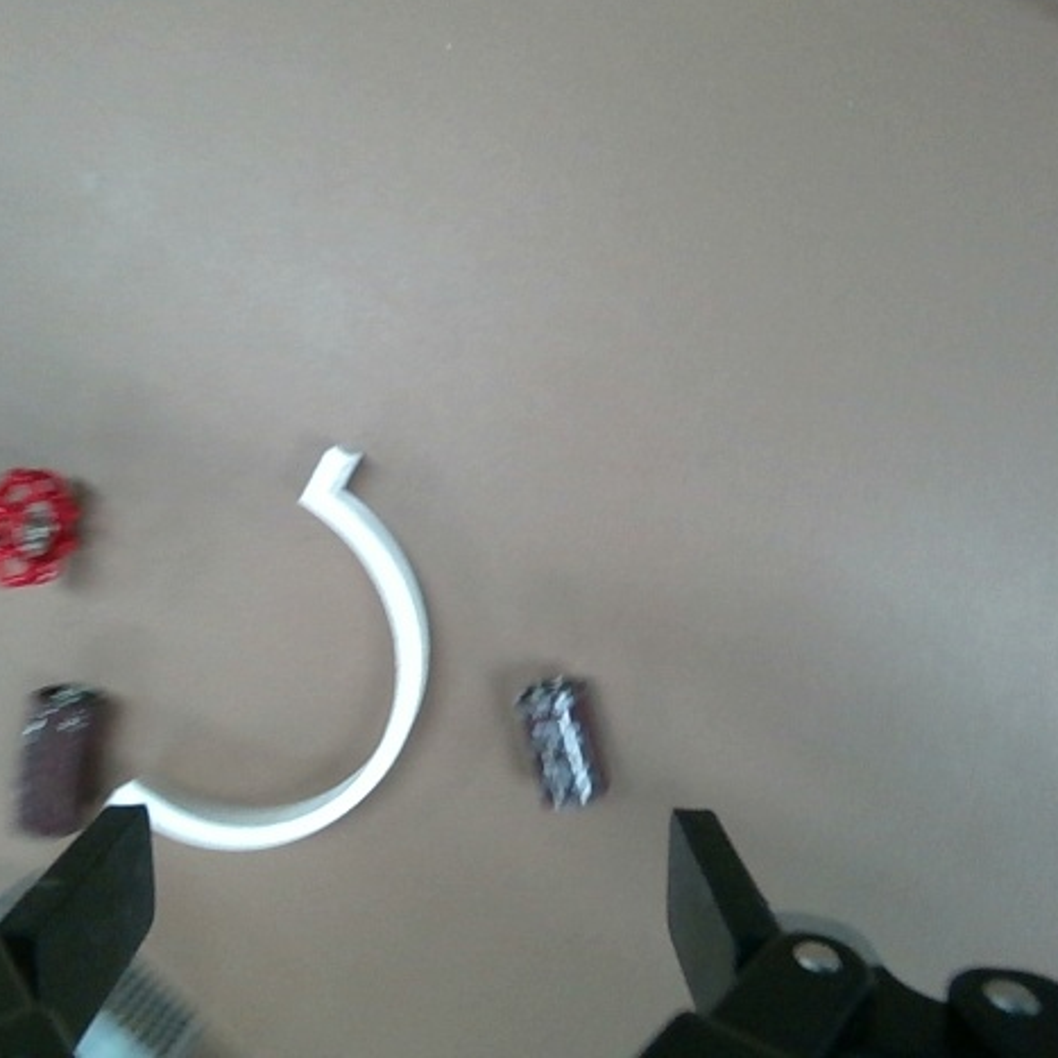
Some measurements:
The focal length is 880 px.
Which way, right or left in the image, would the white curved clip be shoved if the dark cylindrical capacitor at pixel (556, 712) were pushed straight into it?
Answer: left
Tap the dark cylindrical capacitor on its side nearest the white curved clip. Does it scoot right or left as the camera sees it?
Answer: right
